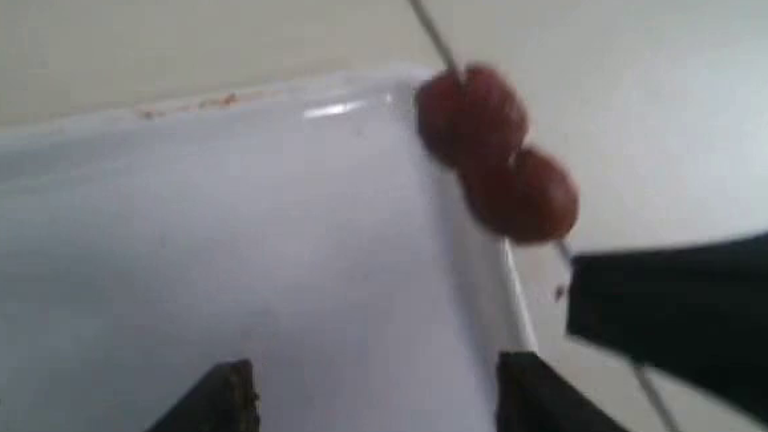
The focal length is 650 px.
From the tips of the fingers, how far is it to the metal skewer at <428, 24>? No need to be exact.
around 17cm
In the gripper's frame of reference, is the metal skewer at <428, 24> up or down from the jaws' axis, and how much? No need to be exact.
up by 6cm
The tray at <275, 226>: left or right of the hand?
left
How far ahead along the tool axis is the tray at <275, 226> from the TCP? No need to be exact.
around 11cm
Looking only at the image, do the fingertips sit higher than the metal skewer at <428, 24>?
no
